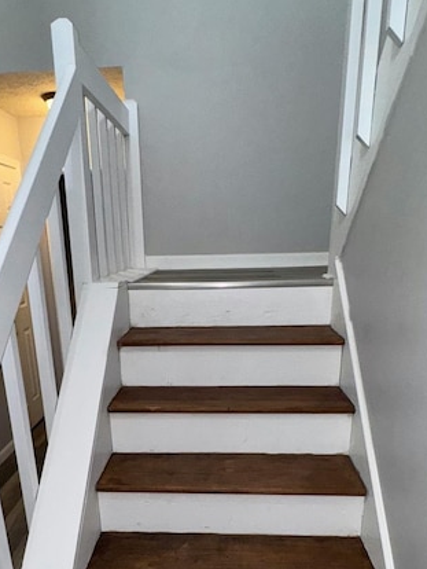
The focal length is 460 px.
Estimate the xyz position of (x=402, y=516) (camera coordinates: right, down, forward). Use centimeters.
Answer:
(44, 54, 99)

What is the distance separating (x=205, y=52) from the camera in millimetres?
2823

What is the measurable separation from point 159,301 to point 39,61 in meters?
1.76

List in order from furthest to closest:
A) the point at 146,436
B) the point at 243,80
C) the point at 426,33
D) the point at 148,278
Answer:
1. the point at 243,80
2. the point at 148,278
3. the point at 146,436
4. the point at 426,33

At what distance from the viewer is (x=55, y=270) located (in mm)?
1396

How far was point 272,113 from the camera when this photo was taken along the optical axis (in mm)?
2835

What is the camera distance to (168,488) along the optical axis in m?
1.21

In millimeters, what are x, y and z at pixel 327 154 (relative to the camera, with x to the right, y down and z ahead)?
(617, -658, 2854)

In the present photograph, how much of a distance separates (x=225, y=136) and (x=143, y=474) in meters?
2.09

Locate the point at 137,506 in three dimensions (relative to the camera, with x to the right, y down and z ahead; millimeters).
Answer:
(-227, 663, 1232)

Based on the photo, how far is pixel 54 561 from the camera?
3.14ft

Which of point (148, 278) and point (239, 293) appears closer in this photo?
point (239, 293)

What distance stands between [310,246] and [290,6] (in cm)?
119

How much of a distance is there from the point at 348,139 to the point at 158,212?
1350mm

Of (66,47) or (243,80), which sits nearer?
(66,47)

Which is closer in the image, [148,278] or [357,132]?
[357,132]

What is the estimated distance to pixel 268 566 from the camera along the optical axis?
3.57 feet

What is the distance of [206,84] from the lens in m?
2.83

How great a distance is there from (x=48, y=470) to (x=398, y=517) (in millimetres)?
889

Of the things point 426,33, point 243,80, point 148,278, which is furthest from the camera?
point 243,80

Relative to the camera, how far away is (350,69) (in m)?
1.74

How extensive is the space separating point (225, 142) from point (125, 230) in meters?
0.89

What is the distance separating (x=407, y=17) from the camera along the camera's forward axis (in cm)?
130
